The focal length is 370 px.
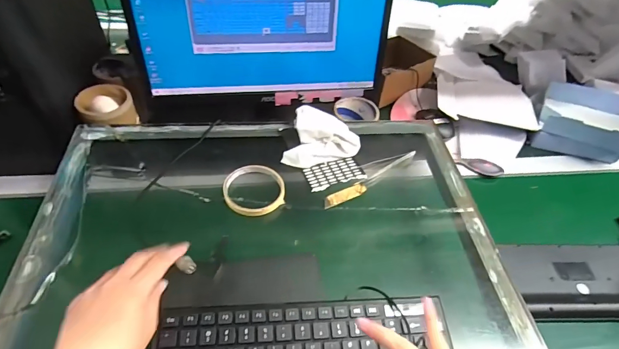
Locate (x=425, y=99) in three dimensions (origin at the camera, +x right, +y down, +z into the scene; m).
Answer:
(0.257, -0.167, 0.822)

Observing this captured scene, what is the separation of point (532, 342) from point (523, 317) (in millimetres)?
27

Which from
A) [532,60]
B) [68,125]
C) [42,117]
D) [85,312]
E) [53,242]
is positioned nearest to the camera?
[85,312]

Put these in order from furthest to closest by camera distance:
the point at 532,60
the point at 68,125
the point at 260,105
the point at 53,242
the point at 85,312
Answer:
the point at 532,60 > the point at 260,105 > the point at 68,125 > the point at 53,242 > the point at 85,312

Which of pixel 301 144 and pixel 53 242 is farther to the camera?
pixel 301 144

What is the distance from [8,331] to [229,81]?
48.4cm

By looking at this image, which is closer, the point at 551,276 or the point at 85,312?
the point at 85,312

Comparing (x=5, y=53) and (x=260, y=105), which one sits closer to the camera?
(x=5, y=53)

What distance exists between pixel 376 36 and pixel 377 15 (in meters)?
0.035

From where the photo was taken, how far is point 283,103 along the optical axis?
0.707 metres

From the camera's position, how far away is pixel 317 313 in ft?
1.285

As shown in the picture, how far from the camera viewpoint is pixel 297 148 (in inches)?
22.43

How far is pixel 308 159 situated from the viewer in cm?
56.2

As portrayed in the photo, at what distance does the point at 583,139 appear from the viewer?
0.707 meters

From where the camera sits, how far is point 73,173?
531mm

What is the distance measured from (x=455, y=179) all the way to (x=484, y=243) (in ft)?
0.364

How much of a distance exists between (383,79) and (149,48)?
0.444 meters

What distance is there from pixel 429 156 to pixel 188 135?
0.397 m

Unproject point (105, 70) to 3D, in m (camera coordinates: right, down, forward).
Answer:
(-0.396, -0.200, 0.717)

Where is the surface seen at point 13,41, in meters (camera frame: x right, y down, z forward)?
(-0.397, -0.178, 0.498)

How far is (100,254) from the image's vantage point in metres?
0.458

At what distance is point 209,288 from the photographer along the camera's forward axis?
509mm

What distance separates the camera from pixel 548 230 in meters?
0.728
